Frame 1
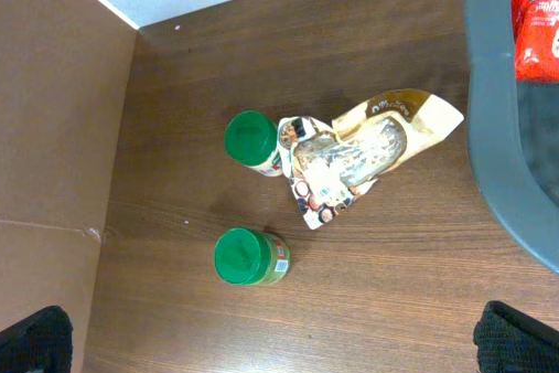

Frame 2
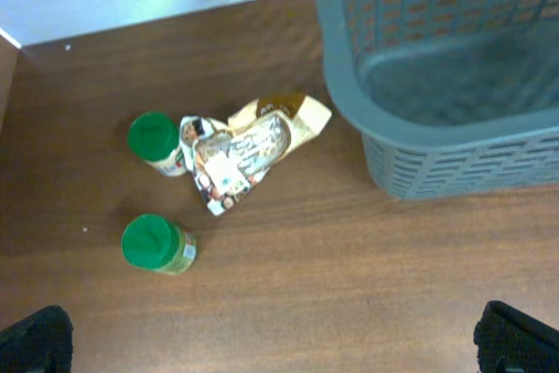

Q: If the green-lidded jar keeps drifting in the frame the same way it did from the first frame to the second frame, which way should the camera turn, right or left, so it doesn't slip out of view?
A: left
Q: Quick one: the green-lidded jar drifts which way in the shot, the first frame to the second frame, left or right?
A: left
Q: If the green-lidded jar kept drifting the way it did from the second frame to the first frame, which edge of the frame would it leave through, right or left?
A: right
